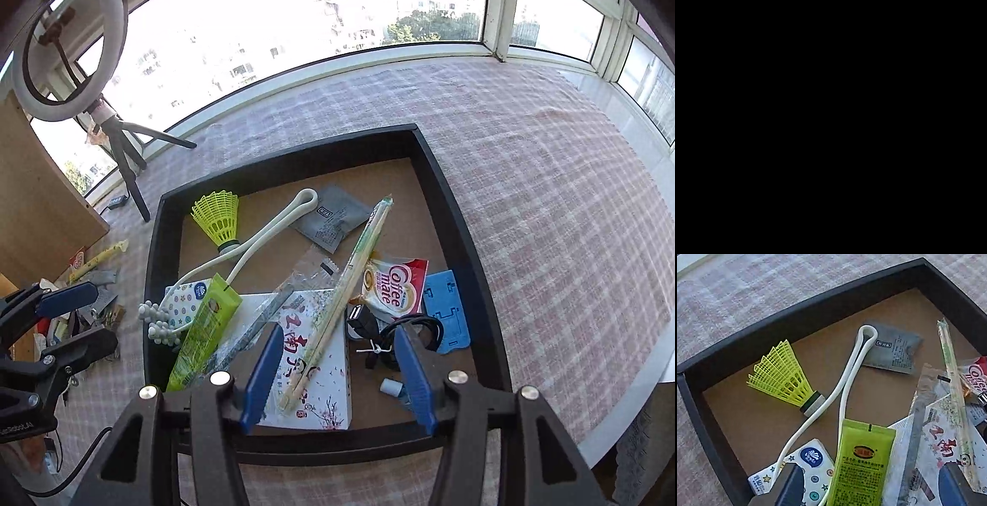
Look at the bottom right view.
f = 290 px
Along the camera's viewing axis, the green tube at (856,496) is 213 millimetres out.
The spot at (832,505) appears at a camera distance of 214 millimetres.
The real-world distance between the green tube at (856,496) and the spot at (886,464) is approximately 36 millimetres.
The vector from the spot at (829,462) to the spot at (740,486) has a length of 81 millimetres.
In the real scene, the spot at (778,263) and the spot at (855,416) are separated by 270 millimetres, point to point.
